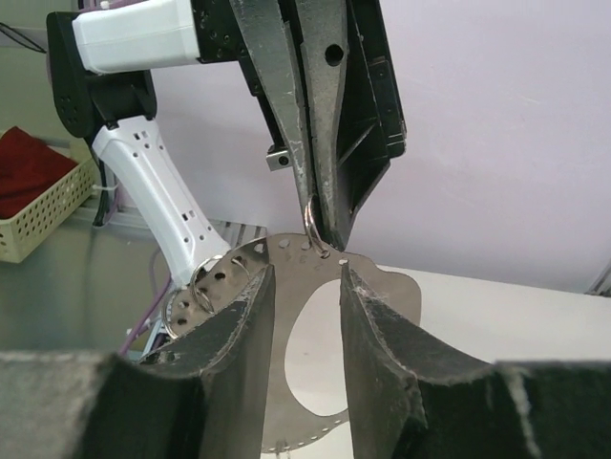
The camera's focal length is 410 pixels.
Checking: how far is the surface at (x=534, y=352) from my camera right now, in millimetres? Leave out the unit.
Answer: 655
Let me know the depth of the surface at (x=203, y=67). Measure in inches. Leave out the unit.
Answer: 25.7
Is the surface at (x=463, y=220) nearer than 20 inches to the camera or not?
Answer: no
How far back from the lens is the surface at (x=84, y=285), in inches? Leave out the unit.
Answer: 24.4
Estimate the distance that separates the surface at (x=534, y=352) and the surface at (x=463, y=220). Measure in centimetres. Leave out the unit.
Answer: 26.5
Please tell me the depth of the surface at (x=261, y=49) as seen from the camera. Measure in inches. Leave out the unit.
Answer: 7.1
